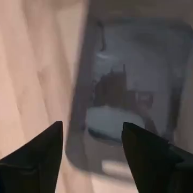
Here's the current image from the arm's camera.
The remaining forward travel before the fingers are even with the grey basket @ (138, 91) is 127 mm.
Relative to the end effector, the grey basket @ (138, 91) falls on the right.
